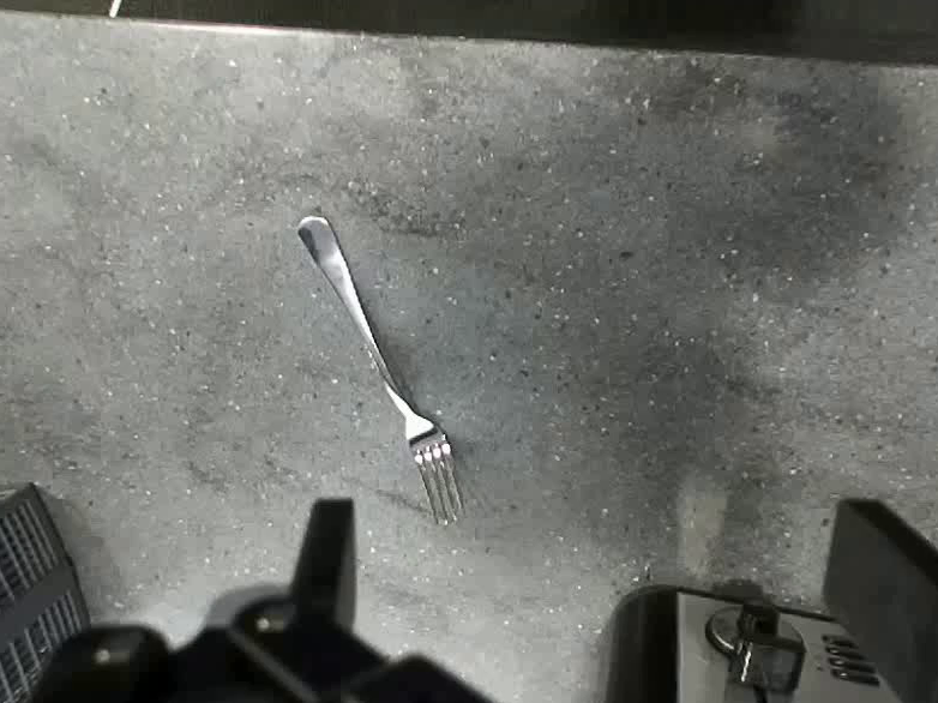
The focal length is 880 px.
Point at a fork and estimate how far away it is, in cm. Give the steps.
Position in the image: (425, 436)
Edges: (315, 216), (458, 515)
Apparent size = sqrt((458 - 315)^2 + (515 - 216)^2) = 331 px
Physical size: about 20.3 cm
Depth = focal length * physical size / apparent size = 880 * 20.3 / 331 = 54.0 cm
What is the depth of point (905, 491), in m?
0.485
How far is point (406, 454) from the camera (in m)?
0.548
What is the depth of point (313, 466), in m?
0.564
